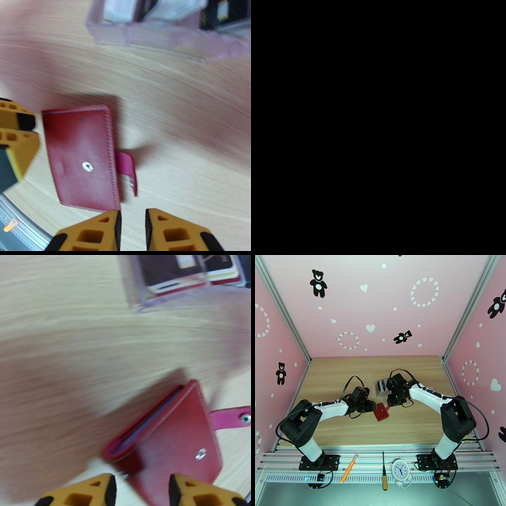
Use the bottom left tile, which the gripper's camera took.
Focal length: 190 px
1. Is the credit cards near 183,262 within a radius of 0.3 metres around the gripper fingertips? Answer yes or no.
yes
